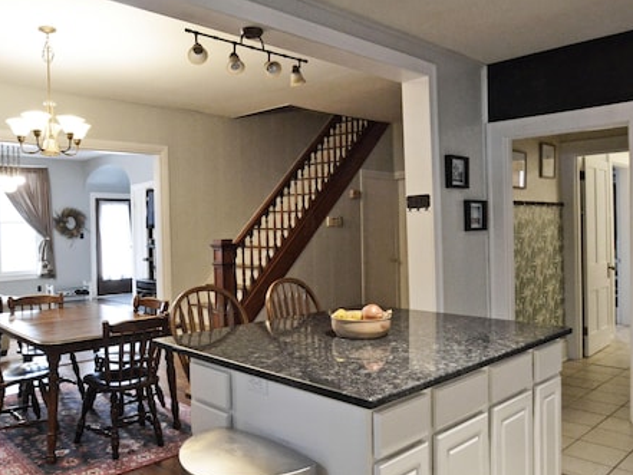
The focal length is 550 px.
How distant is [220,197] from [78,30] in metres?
3.16

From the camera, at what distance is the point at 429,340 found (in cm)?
241

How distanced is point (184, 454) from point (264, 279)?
3868 mm

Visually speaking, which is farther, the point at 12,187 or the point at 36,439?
the point at 12,187

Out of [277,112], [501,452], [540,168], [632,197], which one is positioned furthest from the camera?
[277,112]

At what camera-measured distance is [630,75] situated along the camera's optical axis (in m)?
3.92

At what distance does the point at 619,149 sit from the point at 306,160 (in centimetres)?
329

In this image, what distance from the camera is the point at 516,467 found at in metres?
2.31

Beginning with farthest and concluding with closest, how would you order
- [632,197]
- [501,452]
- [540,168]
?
[540,168], [632,197], [501,452]

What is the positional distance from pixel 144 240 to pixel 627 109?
7.34 metres

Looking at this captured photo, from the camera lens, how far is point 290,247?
19.4 feet

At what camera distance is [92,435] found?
364 centimetres

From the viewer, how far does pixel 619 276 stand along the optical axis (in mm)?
7987

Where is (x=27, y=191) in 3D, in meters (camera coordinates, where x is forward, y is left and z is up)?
(9.74, 5.29, 0.84)

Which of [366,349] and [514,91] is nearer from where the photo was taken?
[366,349]

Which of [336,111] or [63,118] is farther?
[336,111]

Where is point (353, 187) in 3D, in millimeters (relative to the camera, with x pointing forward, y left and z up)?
(6754, -449, 619)

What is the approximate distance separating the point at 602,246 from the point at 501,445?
447 centimetres

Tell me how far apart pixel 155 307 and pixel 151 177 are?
4881 millimetres

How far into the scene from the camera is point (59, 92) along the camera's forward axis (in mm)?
5126

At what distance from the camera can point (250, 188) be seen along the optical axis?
6862 mm

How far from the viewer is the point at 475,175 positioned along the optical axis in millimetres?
4483

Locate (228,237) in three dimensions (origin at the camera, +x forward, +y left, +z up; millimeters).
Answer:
(6628, 1071, 2)
